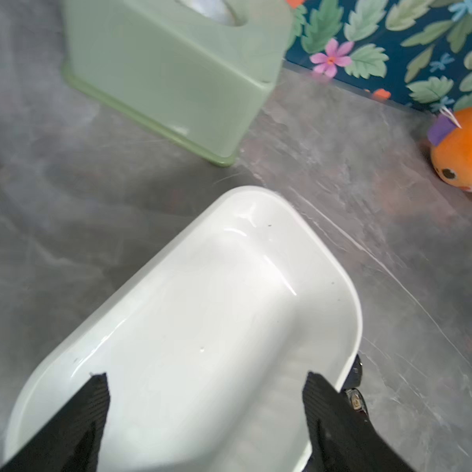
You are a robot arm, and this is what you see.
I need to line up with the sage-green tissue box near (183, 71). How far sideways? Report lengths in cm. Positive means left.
+2.3
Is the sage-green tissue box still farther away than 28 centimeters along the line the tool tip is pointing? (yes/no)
no
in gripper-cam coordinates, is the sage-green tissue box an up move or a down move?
up
